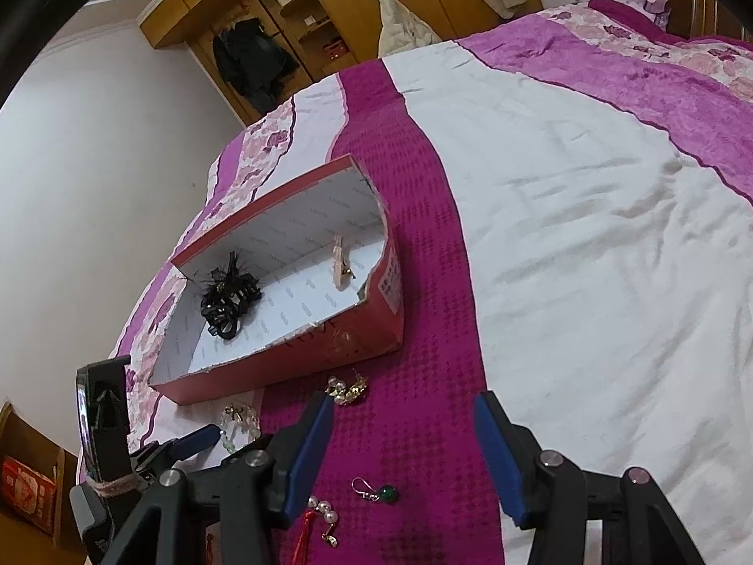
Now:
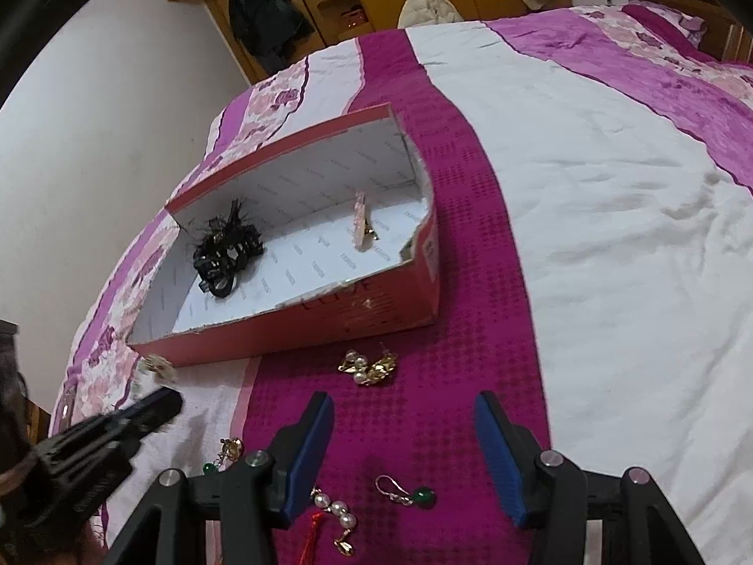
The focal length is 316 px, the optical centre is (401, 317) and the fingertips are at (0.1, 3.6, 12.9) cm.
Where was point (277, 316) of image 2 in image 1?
[268, 354]
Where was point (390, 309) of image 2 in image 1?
[359, 340]
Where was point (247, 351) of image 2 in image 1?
[250, 385]
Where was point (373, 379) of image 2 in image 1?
[349, 399]
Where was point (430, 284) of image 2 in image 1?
[392, 315]
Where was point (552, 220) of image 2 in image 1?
[504, 241]
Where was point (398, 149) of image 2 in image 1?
[365, 193]
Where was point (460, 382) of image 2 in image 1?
[418, 397]
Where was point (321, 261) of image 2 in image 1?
[308, 301]
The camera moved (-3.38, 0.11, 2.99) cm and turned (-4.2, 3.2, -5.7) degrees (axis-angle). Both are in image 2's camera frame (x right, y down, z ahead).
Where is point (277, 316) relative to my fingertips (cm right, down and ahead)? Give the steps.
Same point in image 1: (268, 354)
Lens distortion: too large to triangulate
Estimated depth ~ 16.4 cm
Right of the camera ~ -6.8 cm
Down from the camera ~ -0.1 cm
Offset = (right, down, depth) - fingertips = (-6.8, -0.1, 16.4) - (0.1, 3.6, 12.9) = (-6.9, -3.7, 3.5) cm
Between the fingers? no
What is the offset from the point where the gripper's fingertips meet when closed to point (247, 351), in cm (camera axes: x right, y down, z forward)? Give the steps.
Same point in image 1: (250, 385)
Lens distortion: too large to triangulate
Estimated depth ~ 20.1 cm
Right of the camera ~ -10.7 cm
Down from the camera ~ 2.4 cm
Offset = (right, down, depth) - fingertips = (-10.7, 2.4, 20.1) - (0.1, 3.6, 12.9) = (-10.8, -1.2, 7.2) cm
Between the fingers? no
